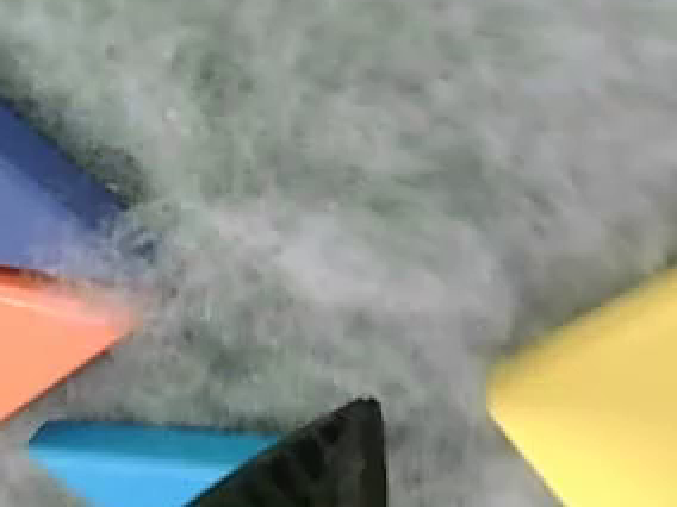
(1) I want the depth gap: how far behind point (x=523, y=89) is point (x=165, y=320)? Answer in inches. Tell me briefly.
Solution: Roughly 1.1 in.
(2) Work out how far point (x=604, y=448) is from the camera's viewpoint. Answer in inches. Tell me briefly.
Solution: Around 5.3 in.
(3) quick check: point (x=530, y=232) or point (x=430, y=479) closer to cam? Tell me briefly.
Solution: Pretty sure it's point (x=530, y=232).
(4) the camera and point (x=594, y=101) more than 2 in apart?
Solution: Yep.
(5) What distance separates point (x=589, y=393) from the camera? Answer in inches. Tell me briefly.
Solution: 5.2 in.
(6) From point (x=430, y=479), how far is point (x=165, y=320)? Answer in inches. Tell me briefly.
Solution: I'd say 1.7 in.
